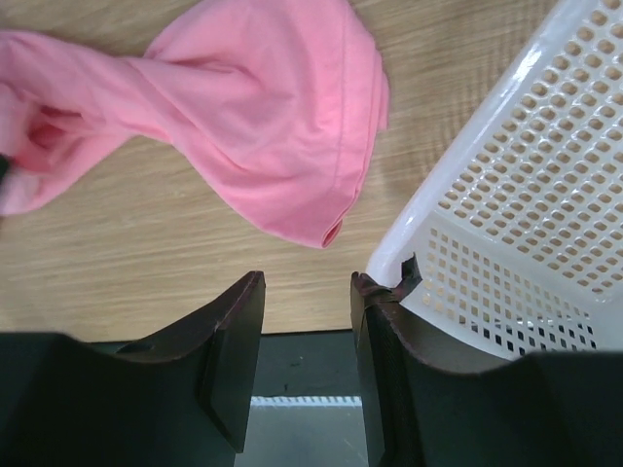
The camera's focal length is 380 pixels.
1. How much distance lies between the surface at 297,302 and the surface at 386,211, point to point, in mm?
147mm.
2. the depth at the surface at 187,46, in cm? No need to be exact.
28cm.
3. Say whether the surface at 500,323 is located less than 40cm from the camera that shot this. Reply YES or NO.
YES.
